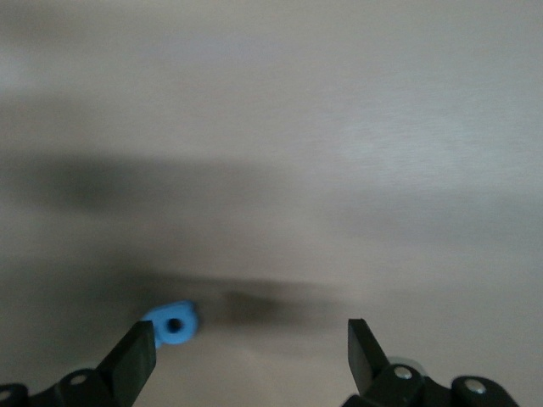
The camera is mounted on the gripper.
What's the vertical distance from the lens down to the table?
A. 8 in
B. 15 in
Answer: A
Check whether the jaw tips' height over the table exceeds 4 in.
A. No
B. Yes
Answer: A
